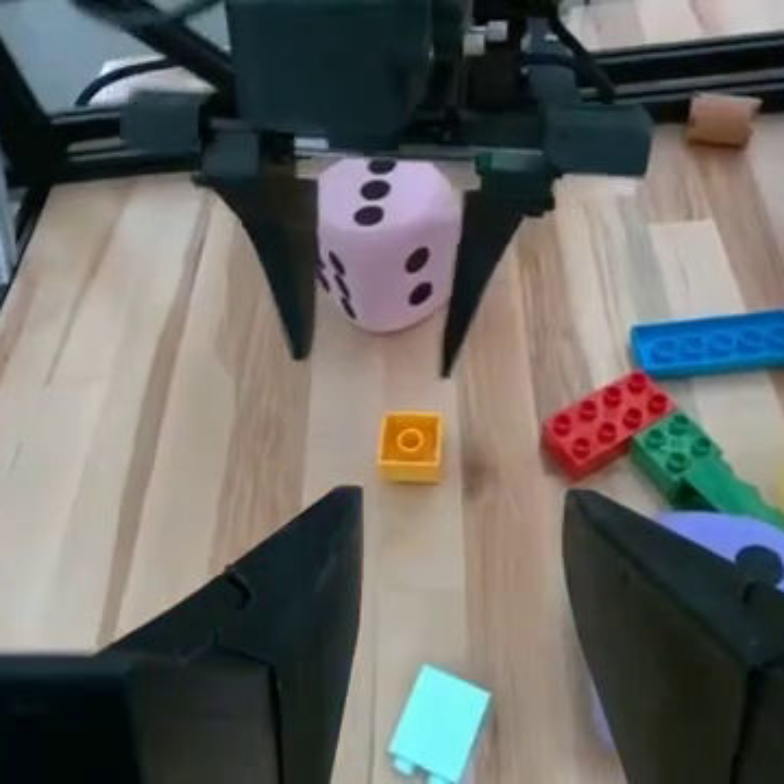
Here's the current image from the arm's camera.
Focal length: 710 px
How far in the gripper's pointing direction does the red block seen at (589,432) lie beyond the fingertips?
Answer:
Still 0.242m.
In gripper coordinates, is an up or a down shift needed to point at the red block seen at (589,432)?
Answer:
It's down in the gripper's frame.
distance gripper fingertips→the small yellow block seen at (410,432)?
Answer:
0.268m in a straight line.
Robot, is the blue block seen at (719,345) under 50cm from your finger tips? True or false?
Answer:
true
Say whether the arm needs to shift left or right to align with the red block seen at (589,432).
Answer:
Looks like right.
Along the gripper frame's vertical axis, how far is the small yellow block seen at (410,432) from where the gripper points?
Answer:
The gripper should go 0.095m down.
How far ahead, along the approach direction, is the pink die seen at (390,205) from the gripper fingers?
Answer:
Estimated 0.310m.
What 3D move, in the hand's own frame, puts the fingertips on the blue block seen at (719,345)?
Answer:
Go 0.170m right, 0.059m down and 0.291m forward.
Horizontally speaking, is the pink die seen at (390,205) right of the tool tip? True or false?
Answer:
false
